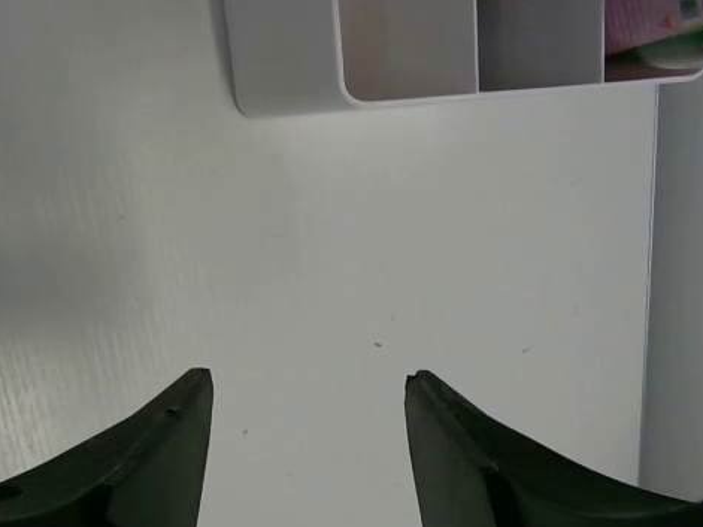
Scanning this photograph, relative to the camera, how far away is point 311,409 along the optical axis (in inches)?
12.04

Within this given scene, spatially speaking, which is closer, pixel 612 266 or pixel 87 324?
pixel 87 324

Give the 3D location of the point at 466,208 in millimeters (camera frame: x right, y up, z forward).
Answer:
(72, 34, 376)

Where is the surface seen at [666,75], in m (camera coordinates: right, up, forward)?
(0.125, 0.075, 0.243)

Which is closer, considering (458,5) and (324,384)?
(458,5)

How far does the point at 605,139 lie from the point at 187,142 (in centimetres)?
37.2

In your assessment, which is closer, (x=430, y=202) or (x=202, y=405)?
(x=202, y=405)

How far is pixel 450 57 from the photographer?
225mm

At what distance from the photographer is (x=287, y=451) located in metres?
0.297

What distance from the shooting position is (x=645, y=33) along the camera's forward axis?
0.226 metres

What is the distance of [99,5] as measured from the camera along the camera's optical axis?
0.212m

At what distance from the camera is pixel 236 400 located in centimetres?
27.2

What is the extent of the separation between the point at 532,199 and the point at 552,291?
8.2 cm

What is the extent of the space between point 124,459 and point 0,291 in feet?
0.483

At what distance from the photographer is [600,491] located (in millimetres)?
69

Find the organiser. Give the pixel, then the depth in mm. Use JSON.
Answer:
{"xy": [278, 32], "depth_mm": 223}

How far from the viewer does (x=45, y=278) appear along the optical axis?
208 mm

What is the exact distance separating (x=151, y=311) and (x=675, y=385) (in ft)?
2.030
